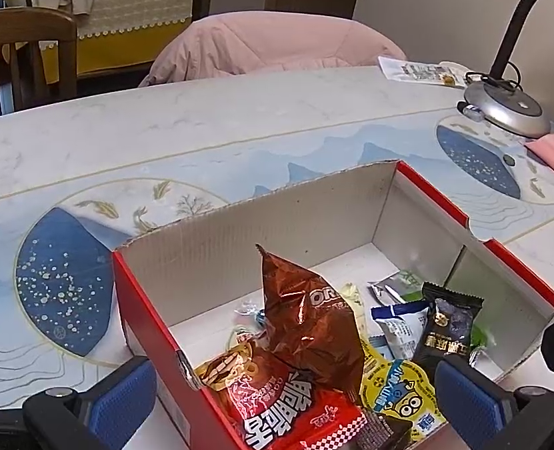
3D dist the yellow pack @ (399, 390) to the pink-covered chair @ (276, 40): 0.762 m
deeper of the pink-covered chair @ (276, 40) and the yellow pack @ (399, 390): the pink-covered chair
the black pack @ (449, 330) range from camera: 0.367 m
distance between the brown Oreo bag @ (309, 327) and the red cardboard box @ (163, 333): 0.087 m
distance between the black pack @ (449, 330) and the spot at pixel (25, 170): 0.484 m
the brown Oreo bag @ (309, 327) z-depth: 0.297 m
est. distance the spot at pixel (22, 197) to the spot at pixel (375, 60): 0.712 m
